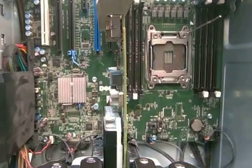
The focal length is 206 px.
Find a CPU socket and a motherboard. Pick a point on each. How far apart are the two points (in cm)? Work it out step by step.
CPU socket: pixel (167, 56), depth ≈ 33.4 cm
Motherboard: pixel (73, 91), depth ≈ 33.2 cm
Difference in the image plane ≈ 16.2 cm
Depth difference = 33.4 − 33.2 = 0.2 cm
Total distance = √(difference in the image plane² + depth difference²) = √(16.2² + 0.2²) = 16.2 cm
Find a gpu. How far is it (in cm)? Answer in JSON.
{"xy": [114, 127], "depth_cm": 12.6}
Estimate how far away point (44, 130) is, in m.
0.341
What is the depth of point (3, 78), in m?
0.218
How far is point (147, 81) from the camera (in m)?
0.337
